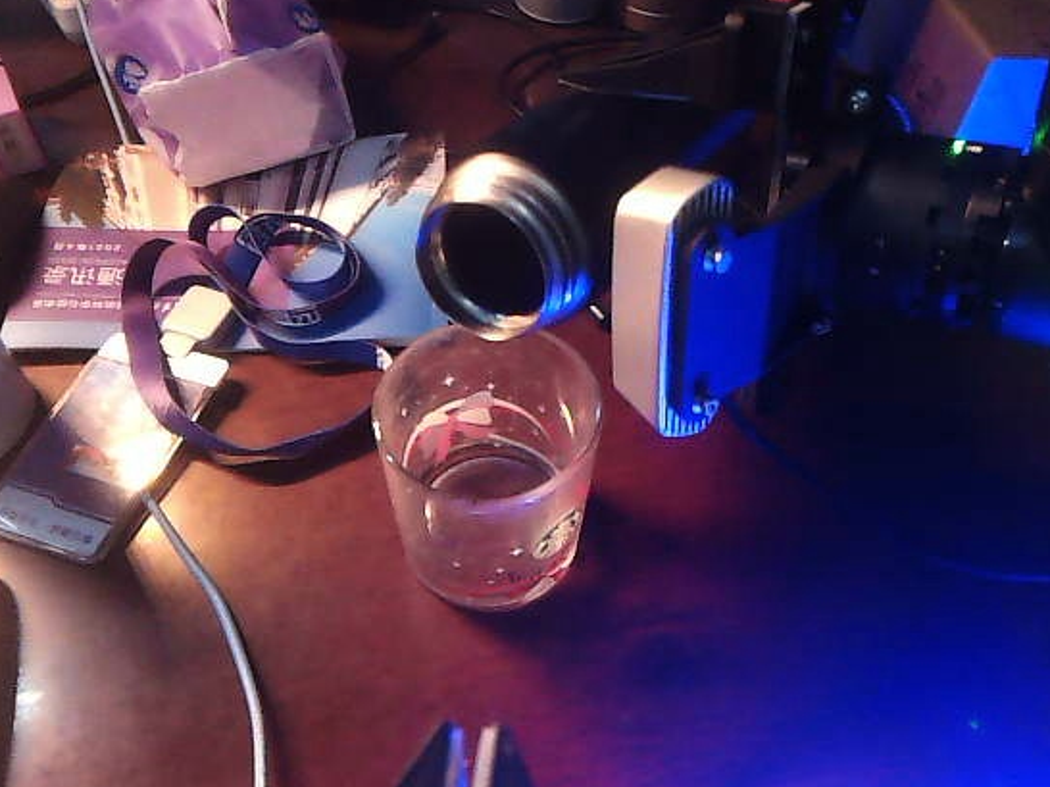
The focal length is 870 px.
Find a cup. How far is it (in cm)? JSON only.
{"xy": [487, 426], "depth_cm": 36.0}
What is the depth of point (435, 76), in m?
0.56
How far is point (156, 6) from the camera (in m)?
0.45
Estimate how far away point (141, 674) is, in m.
0.32
